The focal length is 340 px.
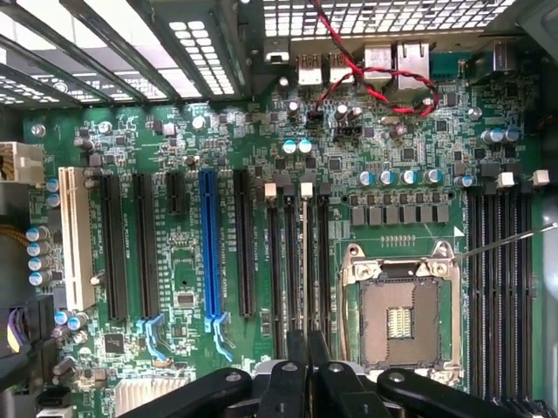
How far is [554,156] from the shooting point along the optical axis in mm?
203

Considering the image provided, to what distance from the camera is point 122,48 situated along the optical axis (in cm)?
13.6

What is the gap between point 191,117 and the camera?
8.39 inches

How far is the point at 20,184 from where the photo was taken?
210 millimetres

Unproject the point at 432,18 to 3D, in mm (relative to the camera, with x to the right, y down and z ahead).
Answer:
(73, -92, 161)

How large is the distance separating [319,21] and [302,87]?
0.151ft

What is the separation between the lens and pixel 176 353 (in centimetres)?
21.9

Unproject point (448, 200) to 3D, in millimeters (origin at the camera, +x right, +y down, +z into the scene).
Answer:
(107, -8, 214)

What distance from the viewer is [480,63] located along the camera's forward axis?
0.20 m

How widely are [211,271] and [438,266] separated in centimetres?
13.9

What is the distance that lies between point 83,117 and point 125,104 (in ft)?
0.09

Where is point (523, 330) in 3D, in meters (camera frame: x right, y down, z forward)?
(0.153, 0.074, 0.212)

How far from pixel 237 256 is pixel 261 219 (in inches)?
1.07

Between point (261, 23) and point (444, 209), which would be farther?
point (444, 209)

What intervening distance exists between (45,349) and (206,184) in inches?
5.52

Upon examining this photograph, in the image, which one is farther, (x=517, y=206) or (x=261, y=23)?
(x=517, y=206)

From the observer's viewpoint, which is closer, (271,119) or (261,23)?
(261,23)

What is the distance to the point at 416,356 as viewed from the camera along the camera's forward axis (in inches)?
8.52

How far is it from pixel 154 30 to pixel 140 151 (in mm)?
106

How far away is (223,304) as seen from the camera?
21.8cm

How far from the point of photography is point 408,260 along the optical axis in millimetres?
210
